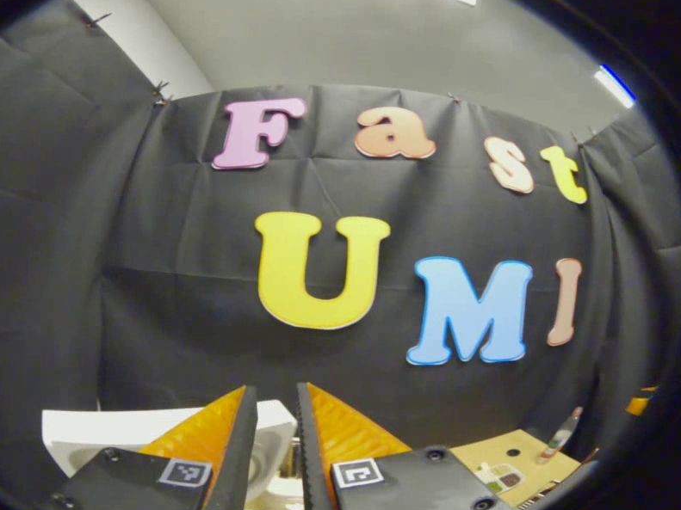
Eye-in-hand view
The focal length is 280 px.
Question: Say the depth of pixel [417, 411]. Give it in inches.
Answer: 25.4

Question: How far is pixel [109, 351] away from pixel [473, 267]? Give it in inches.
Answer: 44.0

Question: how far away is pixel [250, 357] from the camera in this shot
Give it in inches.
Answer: 25.4

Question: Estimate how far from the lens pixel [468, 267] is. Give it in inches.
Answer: 29.0

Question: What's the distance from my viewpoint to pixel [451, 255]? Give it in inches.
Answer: 29.2

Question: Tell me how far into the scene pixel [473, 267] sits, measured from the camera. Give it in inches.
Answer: 29.0

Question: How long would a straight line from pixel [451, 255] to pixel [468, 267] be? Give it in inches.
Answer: 2.6

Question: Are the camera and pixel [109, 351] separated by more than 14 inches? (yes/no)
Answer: yes

